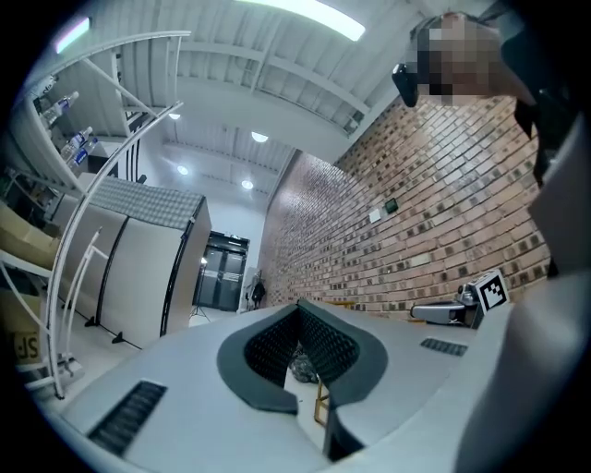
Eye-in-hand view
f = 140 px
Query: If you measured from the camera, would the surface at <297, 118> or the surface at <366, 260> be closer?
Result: surface at <366, 260>
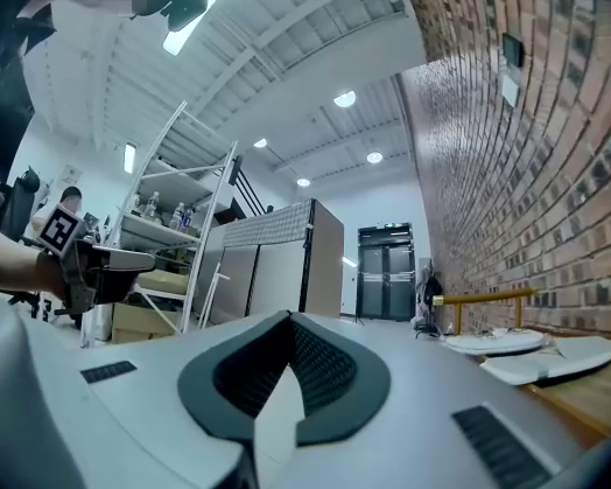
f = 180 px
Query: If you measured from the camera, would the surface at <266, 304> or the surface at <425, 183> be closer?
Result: surface at <266, 304>
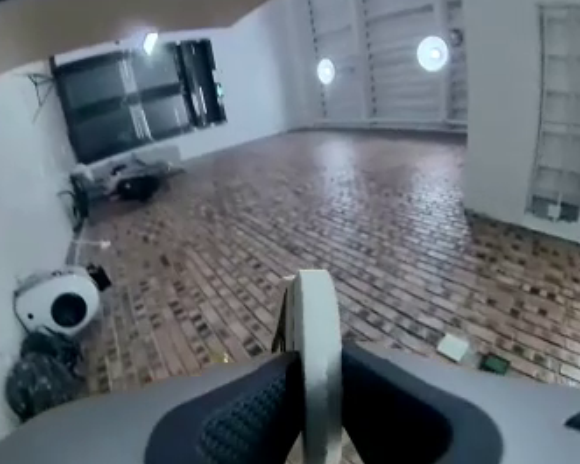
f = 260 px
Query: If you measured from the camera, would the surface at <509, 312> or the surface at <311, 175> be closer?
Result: surface at <509, 312>
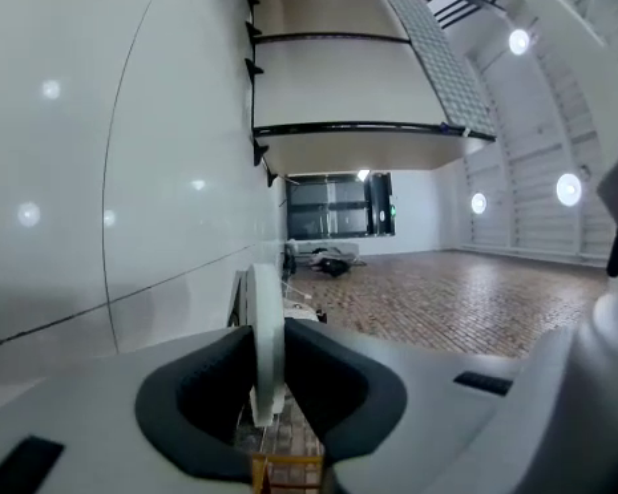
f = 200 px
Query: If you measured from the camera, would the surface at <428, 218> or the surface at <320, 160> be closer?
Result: surface at <320, 160>
